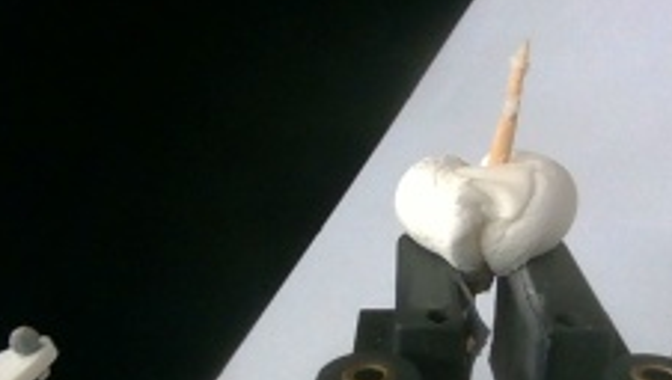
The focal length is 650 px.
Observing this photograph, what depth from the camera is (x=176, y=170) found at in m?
1.049

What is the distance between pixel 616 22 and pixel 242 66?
0.771 m

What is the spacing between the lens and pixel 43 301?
40.41 inches

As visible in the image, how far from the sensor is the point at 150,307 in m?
1.069

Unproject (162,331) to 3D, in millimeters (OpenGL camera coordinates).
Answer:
(-280, -233, -1081)

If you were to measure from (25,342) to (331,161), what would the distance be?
958 mm

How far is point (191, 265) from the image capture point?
1079 millimetres

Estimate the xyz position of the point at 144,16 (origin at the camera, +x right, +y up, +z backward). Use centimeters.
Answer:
(-27.5, 25.2, -100.8)

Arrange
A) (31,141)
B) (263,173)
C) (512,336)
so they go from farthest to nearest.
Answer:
(263,173) → (31,141) → (512,336)

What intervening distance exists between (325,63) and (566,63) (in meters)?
0.749

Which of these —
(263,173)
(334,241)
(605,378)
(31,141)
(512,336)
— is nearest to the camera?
(605,378)

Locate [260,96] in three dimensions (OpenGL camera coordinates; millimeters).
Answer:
(-115, 146, -1064)

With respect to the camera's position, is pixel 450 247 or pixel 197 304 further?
pixel 197 304

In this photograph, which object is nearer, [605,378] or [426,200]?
[605,378]

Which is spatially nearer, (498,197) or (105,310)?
(498,197)

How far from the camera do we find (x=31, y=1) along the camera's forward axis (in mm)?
973

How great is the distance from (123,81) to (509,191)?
3.238ft

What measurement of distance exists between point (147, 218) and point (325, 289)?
68.1 centimetres

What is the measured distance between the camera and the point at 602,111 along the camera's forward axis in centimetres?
30.8

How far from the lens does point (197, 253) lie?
1079 mm

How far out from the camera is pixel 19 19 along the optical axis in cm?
97.2

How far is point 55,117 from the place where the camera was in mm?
995

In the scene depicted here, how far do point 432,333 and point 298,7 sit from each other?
1.027 metres
